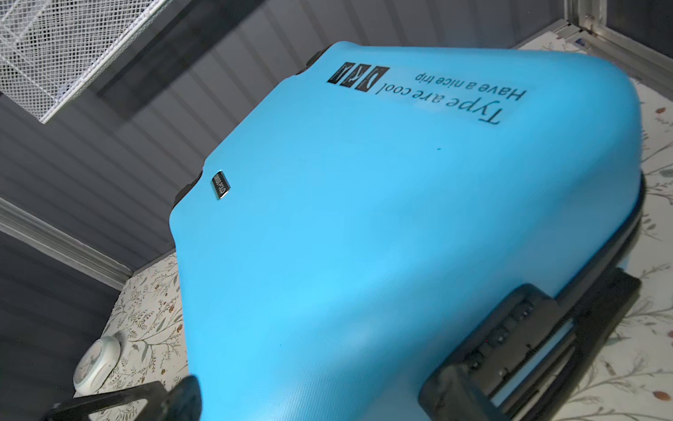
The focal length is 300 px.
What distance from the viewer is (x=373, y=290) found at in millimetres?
144

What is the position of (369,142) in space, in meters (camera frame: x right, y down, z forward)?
(0.022, -0.044, 0.210)

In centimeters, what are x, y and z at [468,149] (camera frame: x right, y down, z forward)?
(6.8, -2.9, 16.0)

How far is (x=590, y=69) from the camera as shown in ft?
0.52

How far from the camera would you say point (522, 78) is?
17.0cm

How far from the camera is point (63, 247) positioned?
0.77m

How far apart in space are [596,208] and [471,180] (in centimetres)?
6.8

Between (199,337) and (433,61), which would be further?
(433,61)

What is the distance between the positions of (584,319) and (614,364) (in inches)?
2.91

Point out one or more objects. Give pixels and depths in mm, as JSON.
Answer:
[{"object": "black handle", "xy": [609, 310], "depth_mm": 202}]

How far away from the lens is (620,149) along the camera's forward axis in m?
0.15

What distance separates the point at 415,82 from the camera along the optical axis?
0.22m

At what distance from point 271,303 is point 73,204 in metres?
0.81

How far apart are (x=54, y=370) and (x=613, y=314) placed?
3.289 ft

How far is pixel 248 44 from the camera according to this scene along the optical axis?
0.52m

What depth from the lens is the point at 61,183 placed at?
66.6 cm

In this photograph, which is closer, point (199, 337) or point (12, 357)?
point (199, 337)

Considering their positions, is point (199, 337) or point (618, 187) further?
point (199, 337)
